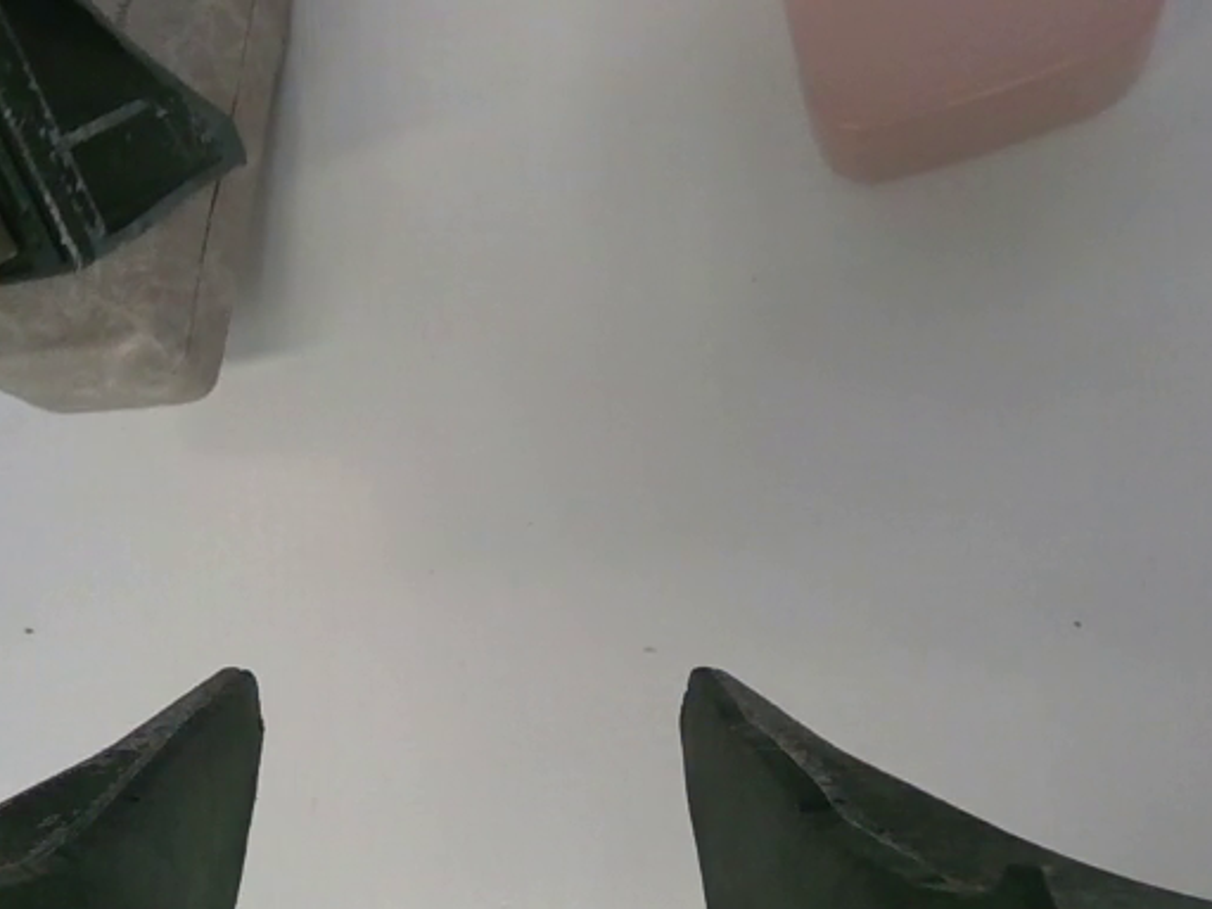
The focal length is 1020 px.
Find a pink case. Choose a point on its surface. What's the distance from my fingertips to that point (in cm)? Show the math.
Where the fingertips would meet: pixel (468, 688), depth ~ 14.9 cm
Pink case: pixel (935, 77), depth ~ 21.4 cm
Ahead = object depth - fingertip depth = 21.4 - 14.9 = 6.5 cm
Right of the fingertips ~ 9.8 cm
Down from the fingertips ~ -12.1 cm
Distance = sqrt(ahead**2 + right**2 + down**2) = sqrt(6.5**2 + 9.8**2 + (-12.1)**2) = 16.9 cm
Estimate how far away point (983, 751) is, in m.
0.222
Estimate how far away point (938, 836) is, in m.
0.085
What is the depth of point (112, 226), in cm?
22.9
